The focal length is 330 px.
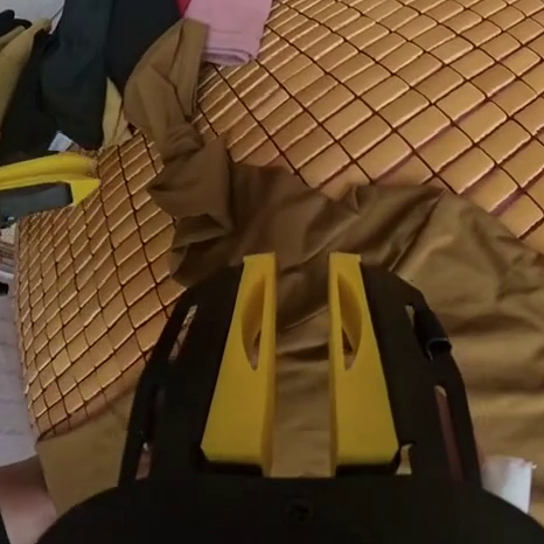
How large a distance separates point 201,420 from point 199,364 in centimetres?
1.5

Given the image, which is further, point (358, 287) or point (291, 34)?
point (291, 34)

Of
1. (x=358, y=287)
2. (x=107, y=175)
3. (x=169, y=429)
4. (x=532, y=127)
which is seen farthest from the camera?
(x=107, y=175)

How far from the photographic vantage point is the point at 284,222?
0.754ft

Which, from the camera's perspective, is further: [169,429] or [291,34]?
[291,34]

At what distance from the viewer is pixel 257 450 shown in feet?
0.200

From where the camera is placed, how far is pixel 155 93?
0.938ft

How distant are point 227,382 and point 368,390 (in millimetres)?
32

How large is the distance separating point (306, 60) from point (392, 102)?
101 millimetres

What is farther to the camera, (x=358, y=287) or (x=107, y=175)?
(x=107, y=175)

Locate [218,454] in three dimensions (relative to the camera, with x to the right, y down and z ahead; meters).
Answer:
(-0.011, 0.037, 0.061)

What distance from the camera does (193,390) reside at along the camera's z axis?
0.237ft

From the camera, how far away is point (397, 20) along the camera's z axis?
0.235m

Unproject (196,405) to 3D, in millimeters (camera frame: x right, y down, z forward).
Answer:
(-17, 30, 69)

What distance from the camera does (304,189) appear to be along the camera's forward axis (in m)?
0.232

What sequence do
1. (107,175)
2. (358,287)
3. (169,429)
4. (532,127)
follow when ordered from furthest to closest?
(107,175)
(532,127)
(358,287)
(169,429)

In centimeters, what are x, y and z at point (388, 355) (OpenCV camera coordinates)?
(2.8, 2.1, 7.6)

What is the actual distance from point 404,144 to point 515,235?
99 millimetres

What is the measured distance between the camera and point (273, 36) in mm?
295

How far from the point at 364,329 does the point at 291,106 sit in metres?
0.236

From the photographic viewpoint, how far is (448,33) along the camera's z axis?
0.211 meters

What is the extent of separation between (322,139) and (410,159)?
70mm

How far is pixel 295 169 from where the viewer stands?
0.244 m
